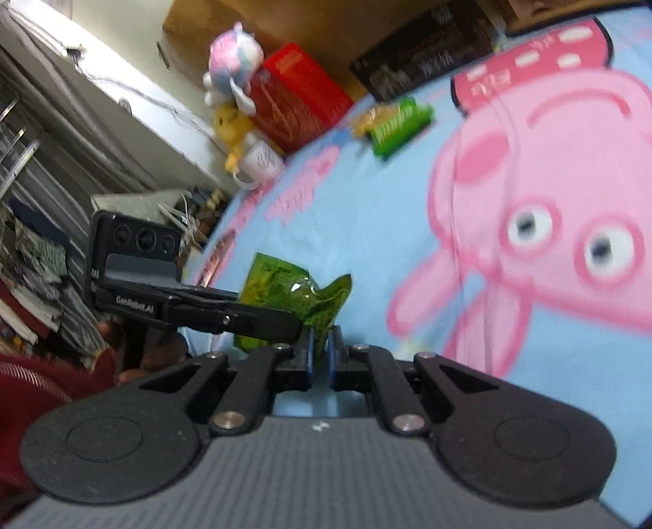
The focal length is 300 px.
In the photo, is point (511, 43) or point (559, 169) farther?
point (511, 43)

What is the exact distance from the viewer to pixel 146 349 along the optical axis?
0.203 meters

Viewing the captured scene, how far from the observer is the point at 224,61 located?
50.1 cm

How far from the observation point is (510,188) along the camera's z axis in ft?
0.456

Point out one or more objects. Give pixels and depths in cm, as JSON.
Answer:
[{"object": "red box", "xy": [298, 98], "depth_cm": 51.4}, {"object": "white mug", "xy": [261, 161], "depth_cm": 63.9}]

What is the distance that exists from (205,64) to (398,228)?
2.563 ft

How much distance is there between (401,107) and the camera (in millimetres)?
277

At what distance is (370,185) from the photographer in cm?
26.9

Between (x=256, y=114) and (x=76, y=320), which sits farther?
(x=76, y=320)

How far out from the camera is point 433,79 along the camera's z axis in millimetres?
322

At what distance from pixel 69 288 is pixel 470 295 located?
2.225 meters

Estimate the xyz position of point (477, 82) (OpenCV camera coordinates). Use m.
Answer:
(0.155, -0.173, 0.228)

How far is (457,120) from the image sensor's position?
0.217 meters

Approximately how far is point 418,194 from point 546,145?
0.098 m

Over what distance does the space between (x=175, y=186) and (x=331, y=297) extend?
1173mm

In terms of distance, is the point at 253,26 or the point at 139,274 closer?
the point at 139,274

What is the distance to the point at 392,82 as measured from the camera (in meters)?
0.359

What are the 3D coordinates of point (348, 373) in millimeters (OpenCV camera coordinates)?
(9, 35, 89)
